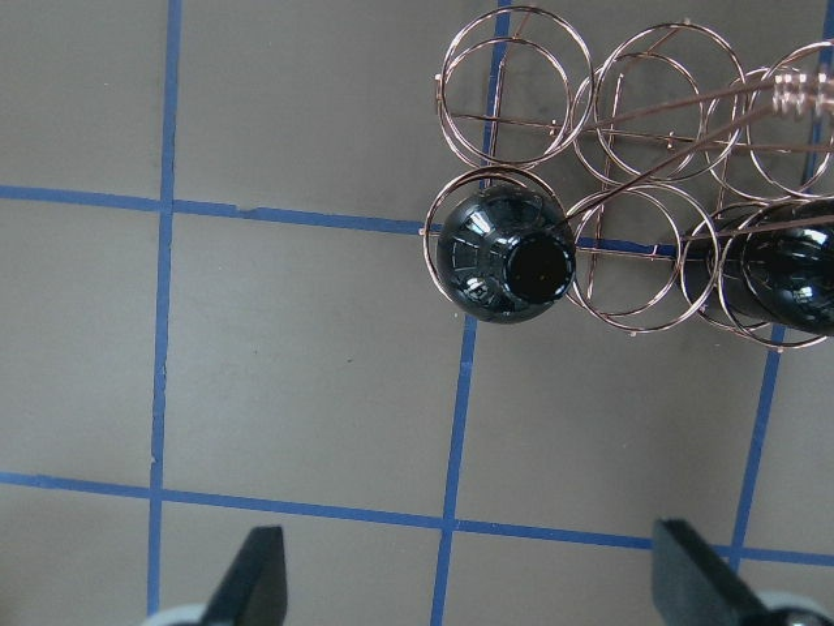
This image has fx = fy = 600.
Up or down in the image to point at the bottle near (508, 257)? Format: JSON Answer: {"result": "up"}
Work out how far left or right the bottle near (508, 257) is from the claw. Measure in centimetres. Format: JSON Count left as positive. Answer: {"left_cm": -1.9}
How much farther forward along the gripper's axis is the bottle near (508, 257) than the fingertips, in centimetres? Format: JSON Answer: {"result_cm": 6.0}
